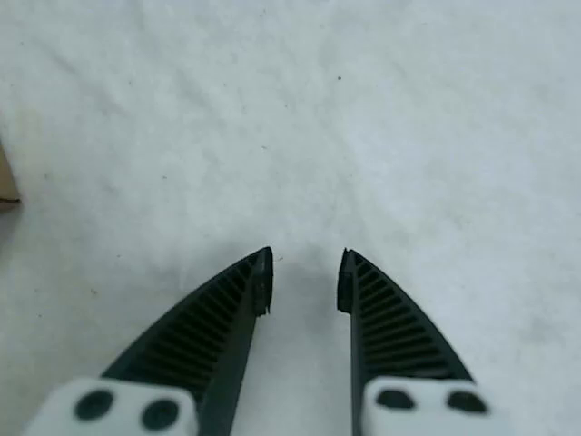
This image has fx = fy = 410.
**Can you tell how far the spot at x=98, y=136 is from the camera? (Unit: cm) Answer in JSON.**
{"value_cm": 15.2}

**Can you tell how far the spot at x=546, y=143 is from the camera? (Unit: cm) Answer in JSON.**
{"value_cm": 14.3}

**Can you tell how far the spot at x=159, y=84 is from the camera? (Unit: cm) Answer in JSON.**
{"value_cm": 15.2}

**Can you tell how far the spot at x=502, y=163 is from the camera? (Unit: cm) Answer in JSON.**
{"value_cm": 14.3}

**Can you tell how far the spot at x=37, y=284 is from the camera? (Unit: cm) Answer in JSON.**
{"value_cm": 14.9}

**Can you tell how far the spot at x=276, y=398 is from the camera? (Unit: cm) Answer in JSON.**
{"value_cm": 14.2}

